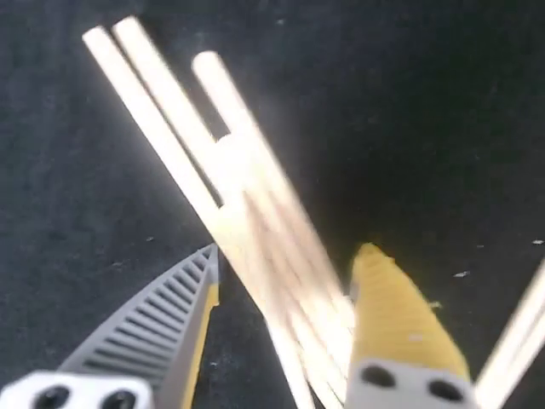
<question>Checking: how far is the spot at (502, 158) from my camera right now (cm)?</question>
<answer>Its depth is about 11.1 centimetres.</answer>
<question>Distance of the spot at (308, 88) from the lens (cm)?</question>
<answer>I'd estimate 10.2 centimetres.</answer>
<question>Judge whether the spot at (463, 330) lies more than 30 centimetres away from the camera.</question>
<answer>no</answer>
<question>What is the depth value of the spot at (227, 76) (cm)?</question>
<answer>Its depth is about 10.1 centimetres.</answer>
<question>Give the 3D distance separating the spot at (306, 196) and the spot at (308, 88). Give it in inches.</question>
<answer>About 1.2 inches, straight-line.</answer>
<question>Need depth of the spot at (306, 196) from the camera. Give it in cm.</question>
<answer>About 11.6 centimetres from the camera.</answer>
